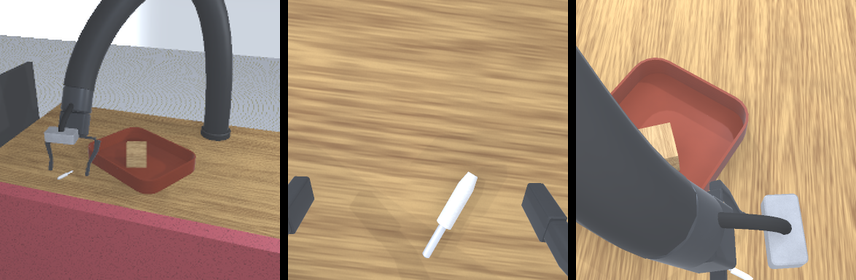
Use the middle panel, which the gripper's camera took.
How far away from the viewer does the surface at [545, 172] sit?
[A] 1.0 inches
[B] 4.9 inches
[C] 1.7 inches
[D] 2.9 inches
[B]
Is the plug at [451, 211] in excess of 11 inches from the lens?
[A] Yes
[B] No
[B]
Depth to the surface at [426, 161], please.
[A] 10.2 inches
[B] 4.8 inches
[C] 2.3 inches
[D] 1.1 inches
[B]
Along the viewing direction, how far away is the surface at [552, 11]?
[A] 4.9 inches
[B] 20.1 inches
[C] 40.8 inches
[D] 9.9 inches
[A]
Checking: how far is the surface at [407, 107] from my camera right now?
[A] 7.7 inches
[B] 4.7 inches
[B]
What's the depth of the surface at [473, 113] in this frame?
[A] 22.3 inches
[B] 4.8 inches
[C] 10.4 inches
[B]
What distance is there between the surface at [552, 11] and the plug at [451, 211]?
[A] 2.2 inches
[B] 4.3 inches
[B]
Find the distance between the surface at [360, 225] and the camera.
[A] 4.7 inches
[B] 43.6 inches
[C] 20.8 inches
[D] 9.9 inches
[A]
